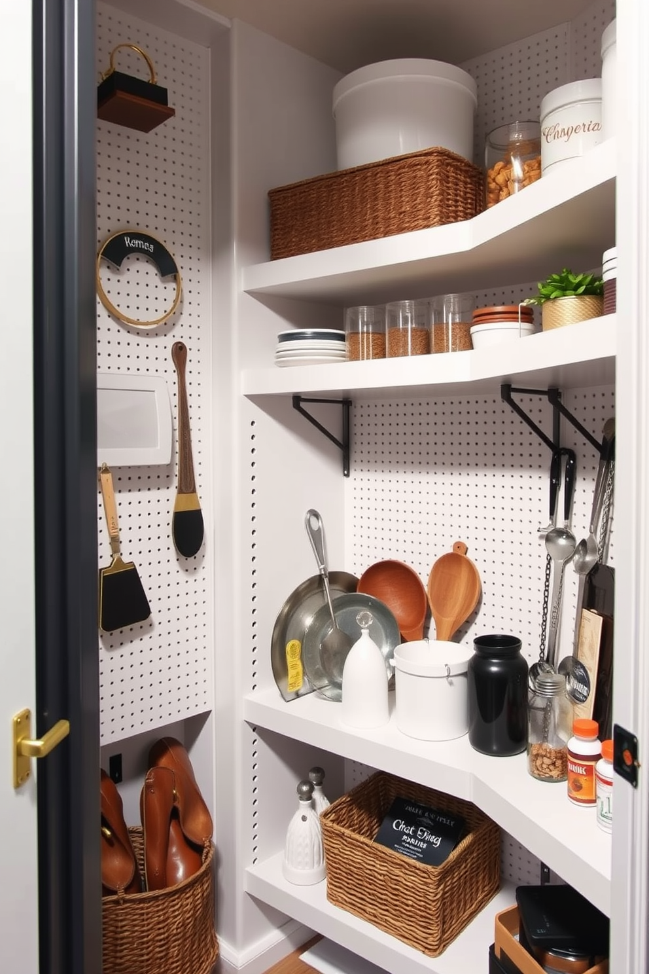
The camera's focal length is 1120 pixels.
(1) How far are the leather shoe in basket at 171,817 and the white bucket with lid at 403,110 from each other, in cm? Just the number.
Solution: 122.1
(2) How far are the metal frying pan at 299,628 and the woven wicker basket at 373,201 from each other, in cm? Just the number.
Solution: 76.0
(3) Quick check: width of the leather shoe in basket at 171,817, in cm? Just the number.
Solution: 11.3
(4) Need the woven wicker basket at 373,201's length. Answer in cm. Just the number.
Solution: 34.4
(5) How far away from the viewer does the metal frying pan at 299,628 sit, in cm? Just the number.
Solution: 203.3
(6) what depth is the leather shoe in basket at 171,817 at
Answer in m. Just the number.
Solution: 1.899
